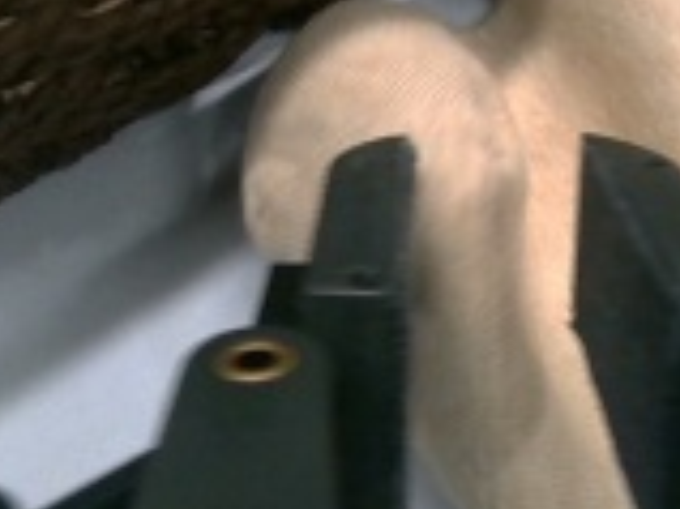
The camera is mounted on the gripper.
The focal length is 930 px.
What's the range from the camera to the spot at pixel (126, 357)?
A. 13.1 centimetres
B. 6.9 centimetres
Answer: A
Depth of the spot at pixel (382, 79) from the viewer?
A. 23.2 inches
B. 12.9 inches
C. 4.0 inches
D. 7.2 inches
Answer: C
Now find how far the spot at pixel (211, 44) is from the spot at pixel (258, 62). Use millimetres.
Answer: 13 millimetres
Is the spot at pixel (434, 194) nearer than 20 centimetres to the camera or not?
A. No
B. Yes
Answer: B
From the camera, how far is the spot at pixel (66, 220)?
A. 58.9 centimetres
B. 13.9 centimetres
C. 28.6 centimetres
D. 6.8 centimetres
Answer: B
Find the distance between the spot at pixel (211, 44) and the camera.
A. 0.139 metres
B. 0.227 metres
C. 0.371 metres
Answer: A
